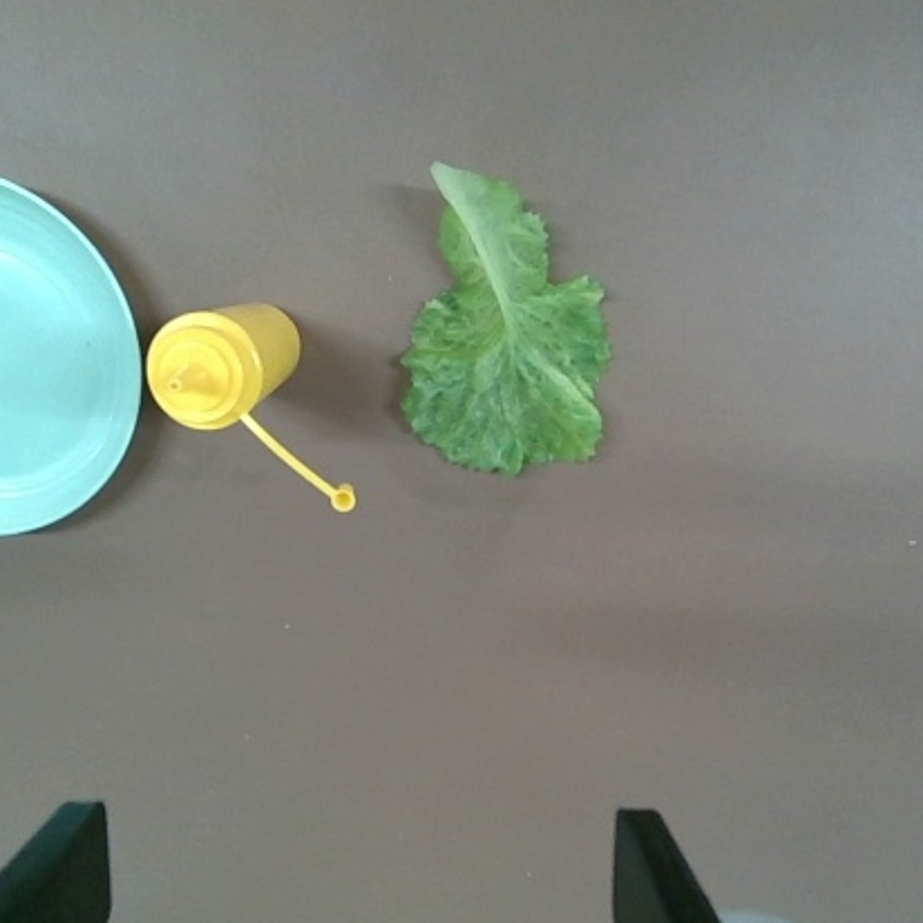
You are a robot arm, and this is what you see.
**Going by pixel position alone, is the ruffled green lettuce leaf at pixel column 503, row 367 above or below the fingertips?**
above

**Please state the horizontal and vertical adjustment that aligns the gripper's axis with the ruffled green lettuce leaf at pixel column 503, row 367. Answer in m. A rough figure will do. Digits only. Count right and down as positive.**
[0.06, -0.10]

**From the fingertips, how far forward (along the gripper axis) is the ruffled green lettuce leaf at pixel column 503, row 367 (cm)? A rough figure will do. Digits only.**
32

